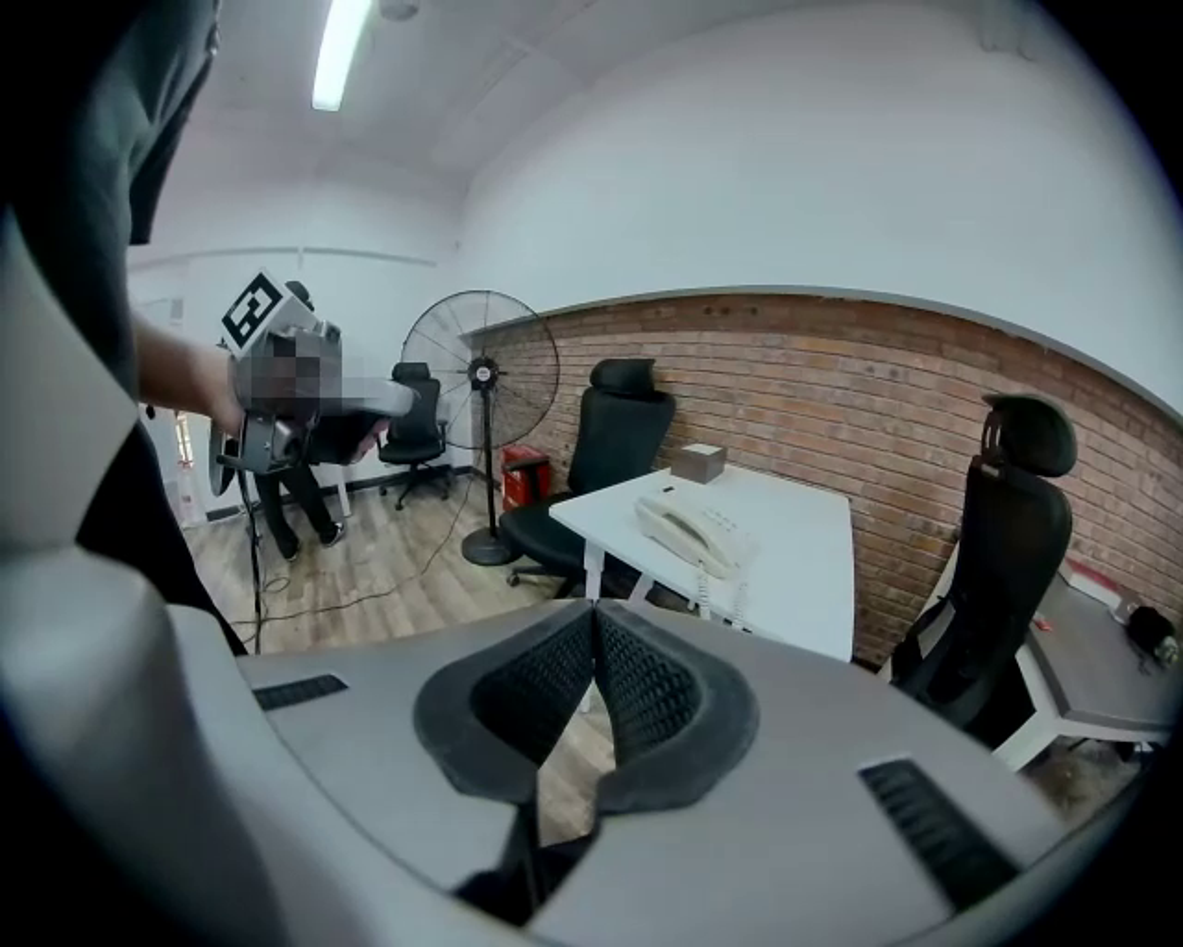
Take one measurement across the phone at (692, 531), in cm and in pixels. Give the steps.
Real size: about 20.8 cm
Opposite edges: (636, 500), (740, 557)
Apparent size = sqrt((740 - 636)^2 + (557 - 500)^2) = 119 px
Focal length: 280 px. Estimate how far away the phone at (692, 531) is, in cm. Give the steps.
Distance = focal length * real size / apparent size = 280 * 20.8 / 119 = 48.9 cm
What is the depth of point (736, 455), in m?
1.082
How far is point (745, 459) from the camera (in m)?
1.059
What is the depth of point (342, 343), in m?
1.832
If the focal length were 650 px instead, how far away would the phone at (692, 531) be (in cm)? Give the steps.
Distance = focal length * real size / apparent size = 650 * 20.8 / 119 = 113.6 cm
